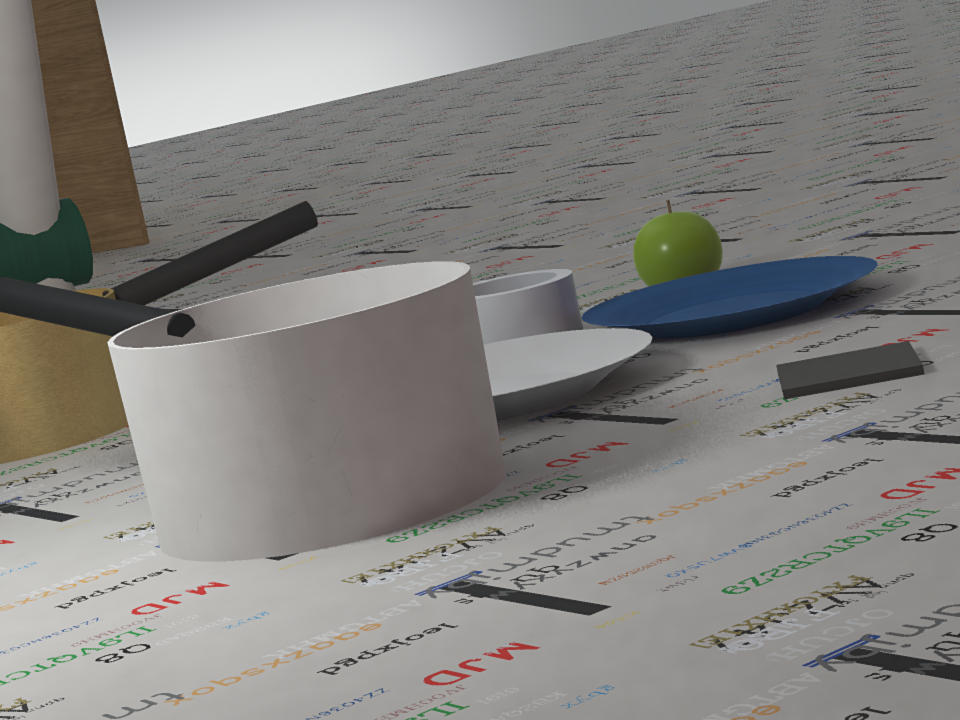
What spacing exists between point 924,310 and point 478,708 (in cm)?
72.2

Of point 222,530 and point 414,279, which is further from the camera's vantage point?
point 414,279

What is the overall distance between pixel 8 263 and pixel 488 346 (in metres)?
0.500

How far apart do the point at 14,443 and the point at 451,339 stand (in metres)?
0.535

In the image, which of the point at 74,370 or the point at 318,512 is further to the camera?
the point at 74,370

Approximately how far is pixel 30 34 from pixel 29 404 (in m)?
0.364

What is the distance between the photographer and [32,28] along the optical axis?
1874 mm

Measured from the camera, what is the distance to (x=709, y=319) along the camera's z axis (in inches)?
61.42

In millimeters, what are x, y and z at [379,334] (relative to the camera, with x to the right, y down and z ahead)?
(-51, -13, 1192)

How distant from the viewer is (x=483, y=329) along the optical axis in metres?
1.653

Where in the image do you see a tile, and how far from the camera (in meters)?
(849,370), 1.352 meters

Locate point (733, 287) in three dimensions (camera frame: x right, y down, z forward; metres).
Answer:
(0.186, -0.053, 1.724)

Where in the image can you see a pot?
(298, 406)

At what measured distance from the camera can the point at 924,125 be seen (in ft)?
8.861

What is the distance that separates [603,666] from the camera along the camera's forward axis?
90.7 cm

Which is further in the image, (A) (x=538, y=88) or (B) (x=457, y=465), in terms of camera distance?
(A) (x=538, y=88)

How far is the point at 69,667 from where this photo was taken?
1.066 m

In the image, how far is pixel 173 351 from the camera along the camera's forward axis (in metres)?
1.195

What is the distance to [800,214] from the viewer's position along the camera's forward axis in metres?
2.134
